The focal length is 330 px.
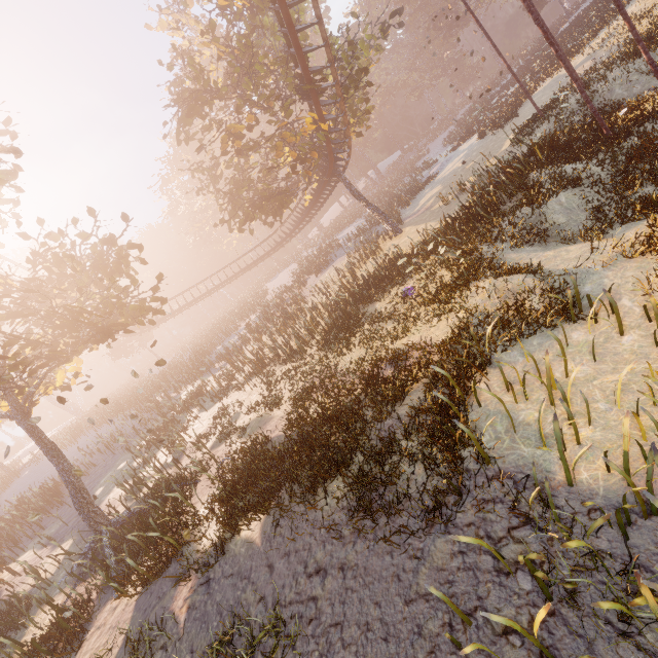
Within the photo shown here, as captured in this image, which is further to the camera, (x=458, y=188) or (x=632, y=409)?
(x=458, y=188)

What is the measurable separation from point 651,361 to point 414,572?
581 centimetres

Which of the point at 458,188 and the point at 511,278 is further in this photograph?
the point at 458,188

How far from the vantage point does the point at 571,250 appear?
10.2 m

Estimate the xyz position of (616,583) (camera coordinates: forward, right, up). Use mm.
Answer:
(3566, 3115, -2758)

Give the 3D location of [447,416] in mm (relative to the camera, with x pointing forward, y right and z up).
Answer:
(6988, 2522, -1867)

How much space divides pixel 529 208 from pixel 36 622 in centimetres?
2166

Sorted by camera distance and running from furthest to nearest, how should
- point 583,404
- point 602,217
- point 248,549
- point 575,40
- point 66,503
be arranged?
point 575,40 → point 66,503 → point 602,217 → point 248,549 → point 583,404

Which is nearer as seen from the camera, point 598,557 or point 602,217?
point 598,557

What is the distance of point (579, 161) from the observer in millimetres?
12797

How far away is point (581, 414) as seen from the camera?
575cm

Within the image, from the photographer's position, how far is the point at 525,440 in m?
5.70

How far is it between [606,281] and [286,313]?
1830 centimetres

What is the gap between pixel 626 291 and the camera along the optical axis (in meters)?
7.93

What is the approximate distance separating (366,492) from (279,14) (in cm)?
2046

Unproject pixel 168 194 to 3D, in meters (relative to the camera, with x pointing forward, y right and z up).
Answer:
(53.59, -26.21, 21.86)

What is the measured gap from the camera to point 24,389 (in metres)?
10.9

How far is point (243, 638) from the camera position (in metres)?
5.91

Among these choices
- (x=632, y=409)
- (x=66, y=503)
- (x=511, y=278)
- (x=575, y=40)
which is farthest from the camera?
(x=575, y=40)

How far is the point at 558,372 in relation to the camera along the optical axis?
6.91 m

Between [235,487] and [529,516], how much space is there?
814cm

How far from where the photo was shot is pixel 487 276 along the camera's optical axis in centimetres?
1076

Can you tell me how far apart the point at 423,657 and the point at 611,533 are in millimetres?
2768
